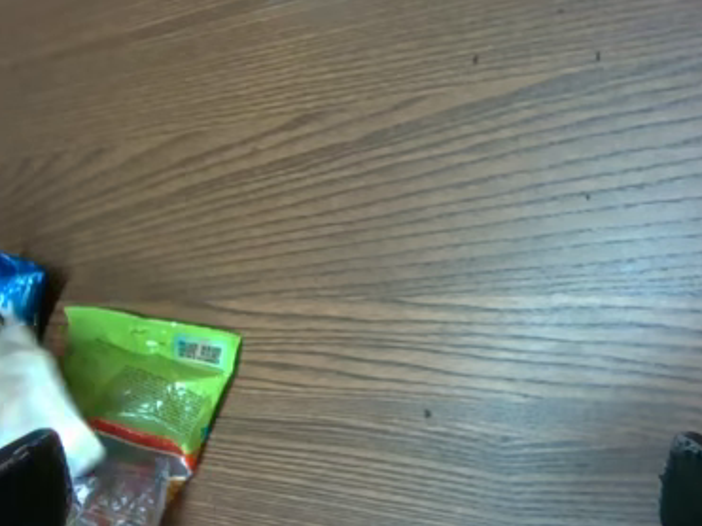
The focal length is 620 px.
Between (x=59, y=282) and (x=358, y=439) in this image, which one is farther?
(x=59, y=282)

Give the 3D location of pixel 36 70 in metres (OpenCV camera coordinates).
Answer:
(-0.266, -0.163, 0.515)

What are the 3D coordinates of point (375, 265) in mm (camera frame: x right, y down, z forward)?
(15, 1, 361)

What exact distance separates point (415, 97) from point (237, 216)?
0.460ft

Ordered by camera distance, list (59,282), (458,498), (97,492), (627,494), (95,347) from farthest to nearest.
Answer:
(59,282) → (95,347) → (97,492) → (458,498) → (627,494)

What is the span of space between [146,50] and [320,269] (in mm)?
232

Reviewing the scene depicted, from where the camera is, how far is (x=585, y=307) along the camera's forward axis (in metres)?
0.309

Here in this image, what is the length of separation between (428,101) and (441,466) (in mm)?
206

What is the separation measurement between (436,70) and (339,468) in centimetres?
23.8

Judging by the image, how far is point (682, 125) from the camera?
0.981 ft

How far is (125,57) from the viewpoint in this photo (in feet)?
1.547

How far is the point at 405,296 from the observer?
35.1cm

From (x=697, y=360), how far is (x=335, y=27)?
284mm

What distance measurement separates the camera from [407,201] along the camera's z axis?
35.7cm

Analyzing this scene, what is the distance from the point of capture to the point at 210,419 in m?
0.398

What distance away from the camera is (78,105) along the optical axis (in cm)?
48.8

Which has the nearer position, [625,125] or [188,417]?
[625,125]

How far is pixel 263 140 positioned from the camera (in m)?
0.406

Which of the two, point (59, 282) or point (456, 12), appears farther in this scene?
point (59, 282)

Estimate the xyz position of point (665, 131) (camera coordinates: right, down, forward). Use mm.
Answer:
(158, -66, 302)

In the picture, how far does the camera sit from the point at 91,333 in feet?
1.419

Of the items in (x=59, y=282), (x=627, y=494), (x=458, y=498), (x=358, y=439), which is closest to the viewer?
(x=627, y=494)

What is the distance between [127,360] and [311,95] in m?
0.212
